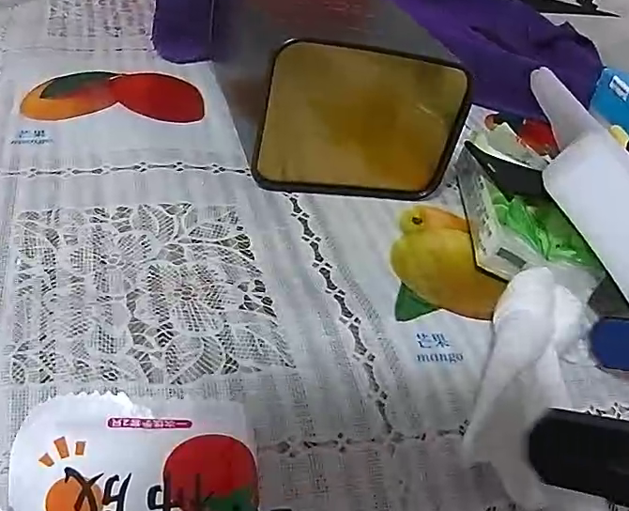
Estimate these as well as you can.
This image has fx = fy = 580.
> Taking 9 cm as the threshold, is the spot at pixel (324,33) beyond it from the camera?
Yes.
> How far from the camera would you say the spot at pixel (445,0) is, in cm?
Close to 49.9 cm.
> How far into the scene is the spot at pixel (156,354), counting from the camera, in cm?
Maybe 14.6 cm.
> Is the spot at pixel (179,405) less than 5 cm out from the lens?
No.
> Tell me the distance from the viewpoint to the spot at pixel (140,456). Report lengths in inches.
I'd estimate 4.3 in.
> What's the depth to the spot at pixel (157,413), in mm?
That's 115 mm.
